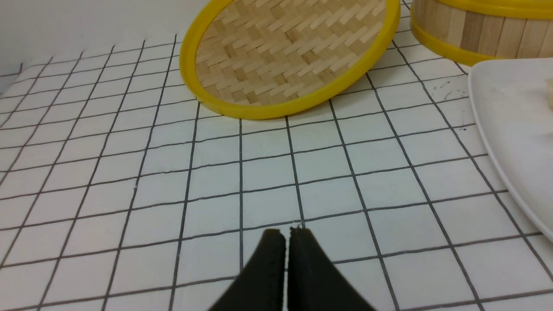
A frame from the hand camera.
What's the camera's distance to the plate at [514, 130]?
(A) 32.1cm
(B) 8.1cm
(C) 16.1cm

A

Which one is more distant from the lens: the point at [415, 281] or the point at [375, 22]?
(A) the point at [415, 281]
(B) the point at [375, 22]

B

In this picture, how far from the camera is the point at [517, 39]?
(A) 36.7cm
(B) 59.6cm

A

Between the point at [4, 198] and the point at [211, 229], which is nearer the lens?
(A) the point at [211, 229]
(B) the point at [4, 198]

A

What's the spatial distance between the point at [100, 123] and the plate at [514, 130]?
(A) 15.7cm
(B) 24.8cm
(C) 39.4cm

C

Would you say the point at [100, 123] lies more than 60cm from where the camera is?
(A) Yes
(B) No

B

